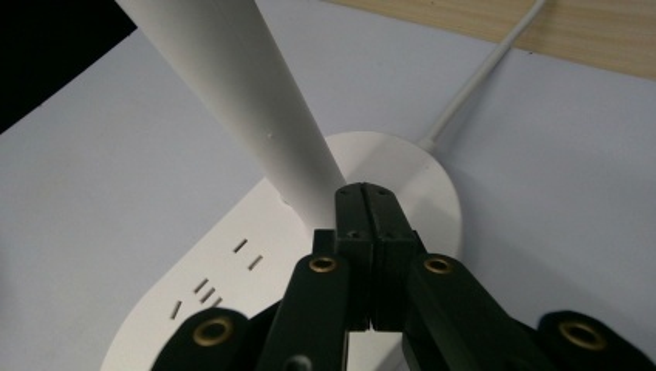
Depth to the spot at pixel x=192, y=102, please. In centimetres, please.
28.0 centimetres.

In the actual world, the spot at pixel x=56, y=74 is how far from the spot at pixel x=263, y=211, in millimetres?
411 millimetres.

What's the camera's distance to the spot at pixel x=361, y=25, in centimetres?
26.2 centimetres.

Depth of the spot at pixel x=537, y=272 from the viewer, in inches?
5.4 inches.

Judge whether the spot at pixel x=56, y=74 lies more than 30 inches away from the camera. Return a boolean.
False

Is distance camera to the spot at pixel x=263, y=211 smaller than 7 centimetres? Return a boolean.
False

